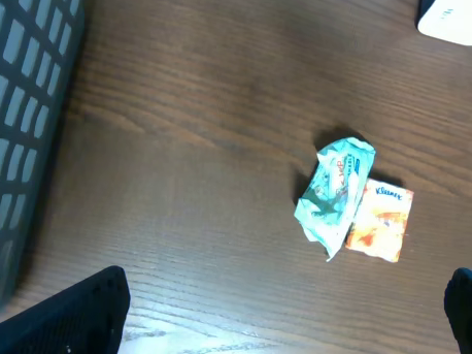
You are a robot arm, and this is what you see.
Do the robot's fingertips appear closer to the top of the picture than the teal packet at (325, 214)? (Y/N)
N
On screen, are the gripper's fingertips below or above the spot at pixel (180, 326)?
above
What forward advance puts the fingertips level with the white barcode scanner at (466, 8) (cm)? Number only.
32.6
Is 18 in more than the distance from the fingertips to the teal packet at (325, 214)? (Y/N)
Y
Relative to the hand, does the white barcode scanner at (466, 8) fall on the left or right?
right
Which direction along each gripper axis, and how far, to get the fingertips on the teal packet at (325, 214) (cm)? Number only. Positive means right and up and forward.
[3.8, -10.4, 19.3]
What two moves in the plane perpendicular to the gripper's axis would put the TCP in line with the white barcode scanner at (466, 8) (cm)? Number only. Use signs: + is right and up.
[19.5, 7.0]
